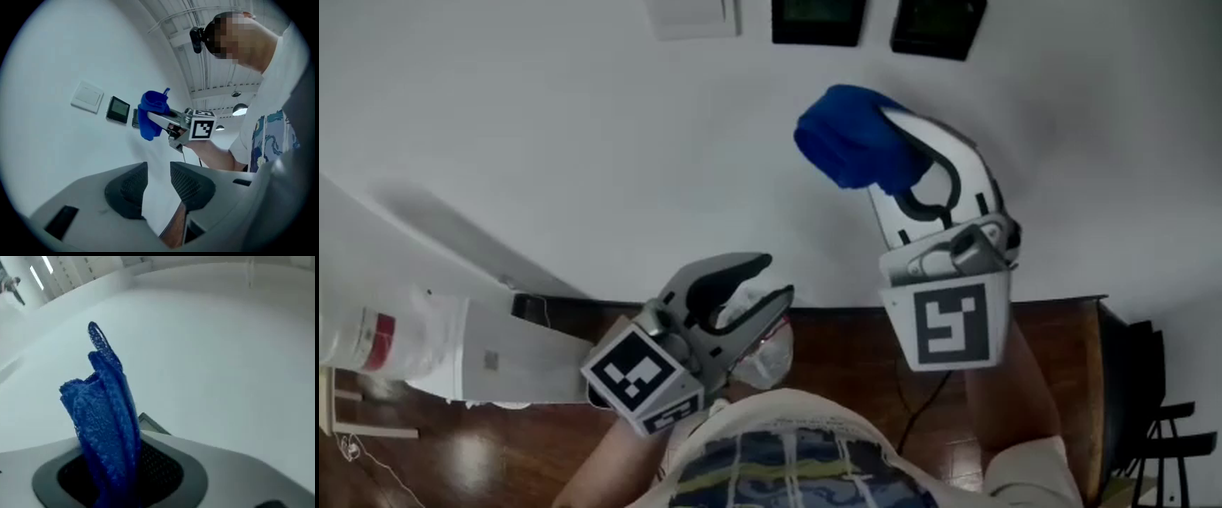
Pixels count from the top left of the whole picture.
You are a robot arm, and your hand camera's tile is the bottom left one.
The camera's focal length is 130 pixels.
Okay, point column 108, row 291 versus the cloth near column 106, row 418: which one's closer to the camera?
The cloth near column 106, row 418.

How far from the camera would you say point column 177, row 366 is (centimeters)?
34.5 cm.

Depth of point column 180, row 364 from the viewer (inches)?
13.8 in.

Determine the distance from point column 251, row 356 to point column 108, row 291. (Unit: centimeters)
147.2 cm.

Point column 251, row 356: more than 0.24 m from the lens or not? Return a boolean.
True

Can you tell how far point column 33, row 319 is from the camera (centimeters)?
76.5 cm.

